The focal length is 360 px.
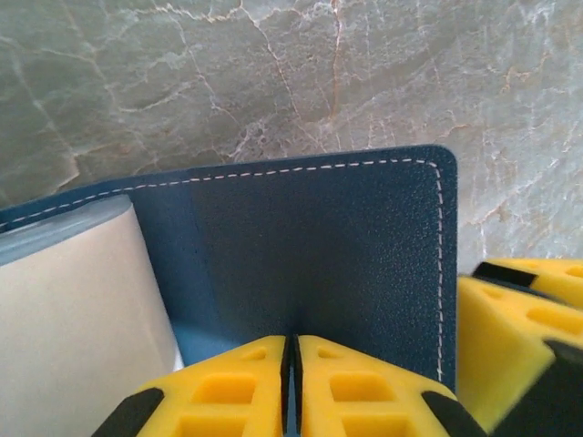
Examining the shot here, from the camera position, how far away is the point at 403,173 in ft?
0.242

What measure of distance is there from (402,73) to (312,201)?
82 millimetres

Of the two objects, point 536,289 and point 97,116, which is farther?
point 536,289

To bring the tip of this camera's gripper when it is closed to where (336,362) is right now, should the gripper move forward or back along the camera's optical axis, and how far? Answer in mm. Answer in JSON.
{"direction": "back", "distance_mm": 20}

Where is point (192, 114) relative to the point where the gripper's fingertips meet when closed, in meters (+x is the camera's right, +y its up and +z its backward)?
(-0.026, 0.063, -0.001)

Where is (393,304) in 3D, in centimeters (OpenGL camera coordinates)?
(2.5, -2.0, -8.2)

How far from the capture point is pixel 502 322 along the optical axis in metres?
0.080

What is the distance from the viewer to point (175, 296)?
0.309ft

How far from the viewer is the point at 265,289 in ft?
0.292

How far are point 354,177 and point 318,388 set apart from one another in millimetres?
42

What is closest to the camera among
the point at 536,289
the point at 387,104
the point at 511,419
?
the point at 511,419

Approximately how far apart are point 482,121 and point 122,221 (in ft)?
0.536

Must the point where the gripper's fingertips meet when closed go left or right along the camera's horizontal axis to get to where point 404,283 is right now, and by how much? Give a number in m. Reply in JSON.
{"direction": "right", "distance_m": 0.025}

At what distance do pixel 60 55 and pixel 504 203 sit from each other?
0.698 feet

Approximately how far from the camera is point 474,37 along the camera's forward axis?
0.491 feet

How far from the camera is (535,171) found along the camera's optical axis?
0.691ft

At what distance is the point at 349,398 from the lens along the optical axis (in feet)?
0.233

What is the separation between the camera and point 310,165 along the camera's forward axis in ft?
0.254

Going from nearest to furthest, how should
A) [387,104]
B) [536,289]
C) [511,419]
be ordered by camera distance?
[511,419]
[536,289]
[387,104]

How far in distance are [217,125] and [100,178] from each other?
0.108 feet

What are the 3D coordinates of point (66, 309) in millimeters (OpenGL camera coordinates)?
(-43, -18, -70)

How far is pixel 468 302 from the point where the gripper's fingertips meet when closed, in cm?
4.8

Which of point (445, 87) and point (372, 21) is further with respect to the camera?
point (445, 87)

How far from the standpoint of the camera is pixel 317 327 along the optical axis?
0.090 m

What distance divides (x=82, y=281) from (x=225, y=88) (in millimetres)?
60

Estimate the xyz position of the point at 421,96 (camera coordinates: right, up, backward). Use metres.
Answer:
(0.053, 0.049, -0.141)

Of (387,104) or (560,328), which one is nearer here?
(560,328)
